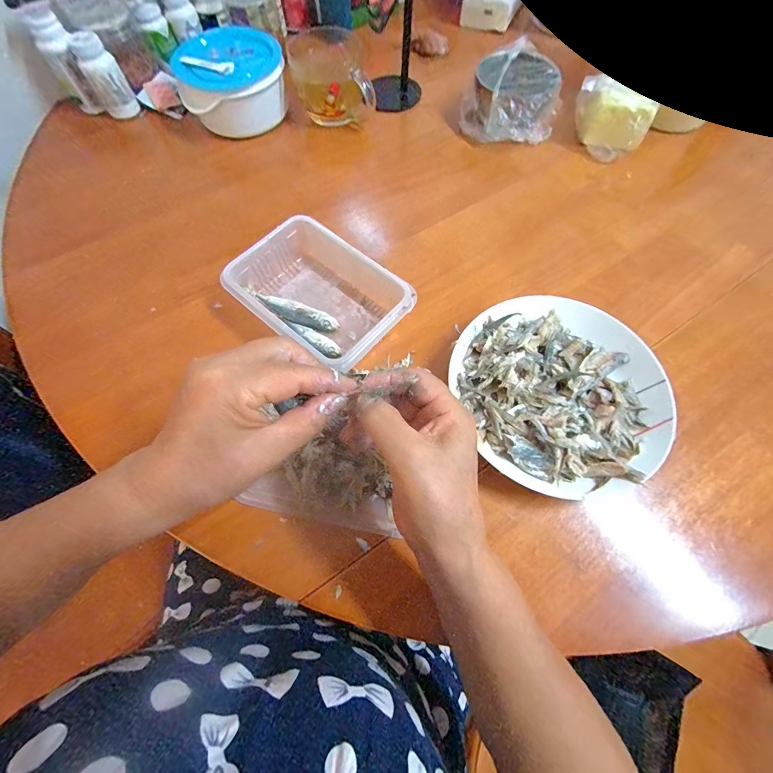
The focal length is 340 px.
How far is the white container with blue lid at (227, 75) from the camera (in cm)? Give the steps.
Edges: (169, 66), (285, 66)
Physical size ≈ 17.6 cm
Apparent size = 285 - 169 = 116 px
Depth = focal length * physical size / apparent size = 340 * 17.6 / 116 = 51.6 cm
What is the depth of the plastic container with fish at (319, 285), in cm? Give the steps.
Edges: (246, 249), (379, 341)
Physical size ≈ 18.0 cm
Apparent size = sqrt((379 - 246)^2 + (341 - 249)^2) = 162 px
Depth = focal length * physical size / apparent size = 340 * 18.0 / 162 = 37.8 cm
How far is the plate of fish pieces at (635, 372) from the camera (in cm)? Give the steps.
Edges: (452, 394), (674, 394)
Physical size ≈ 21.9 cm
Apparent size = 674 - 452 = 222 px
Depth = focal length * physical size / apparent size = 340 * 21.9 / 222 = 33.5 cm
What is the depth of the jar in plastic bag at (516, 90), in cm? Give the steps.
Edges: (522, 36), (522, 143)
Physical size ≈ 16.1 cm
Apparent size = 143 - 36 = 107 px
Depth = focal length * physical size / apparent size = 340 * 16.1 / 107 = 51.2 cm
